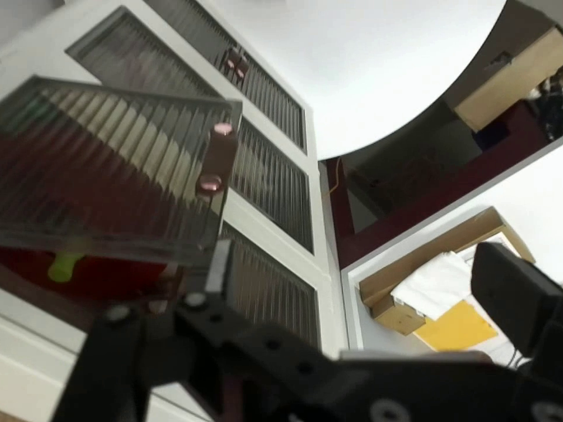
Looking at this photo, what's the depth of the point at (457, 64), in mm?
931 mm

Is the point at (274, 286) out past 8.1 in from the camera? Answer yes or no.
yes

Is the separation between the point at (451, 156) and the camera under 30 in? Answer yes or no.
no

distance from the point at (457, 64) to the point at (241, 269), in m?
0.721 m

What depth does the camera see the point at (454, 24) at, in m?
0.886 m

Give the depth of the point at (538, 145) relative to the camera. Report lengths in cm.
103.3 cm

